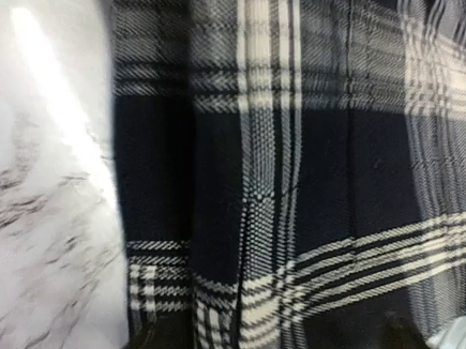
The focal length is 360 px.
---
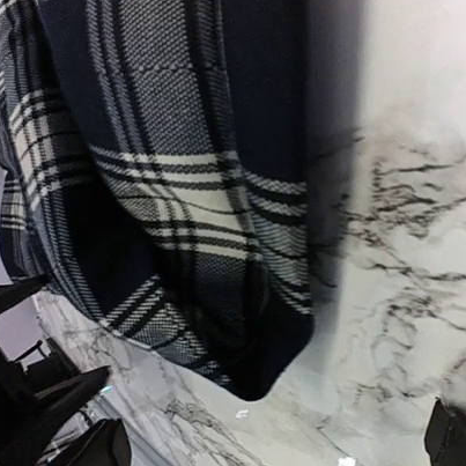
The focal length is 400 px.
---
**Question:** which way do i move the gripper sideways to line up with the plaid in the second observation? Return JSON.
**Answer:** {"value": "left"}

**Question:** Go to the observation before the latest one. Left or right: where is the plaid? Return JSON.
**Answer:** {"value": "right"}

